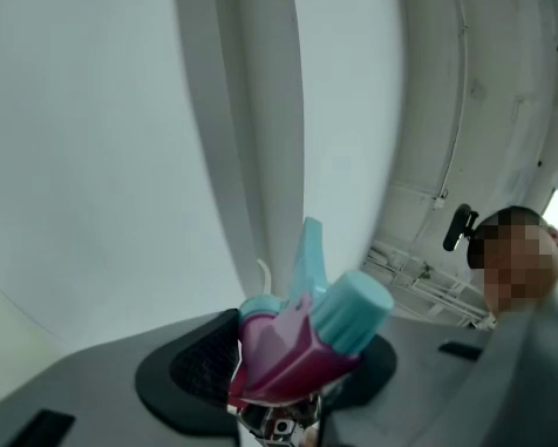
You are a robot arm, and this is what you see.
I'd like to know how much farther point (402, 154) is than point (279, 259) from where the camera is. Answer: 803 mm
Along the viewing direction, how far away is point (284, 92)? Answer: 307 mm
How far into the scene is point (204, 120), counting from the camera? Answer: 325 mm
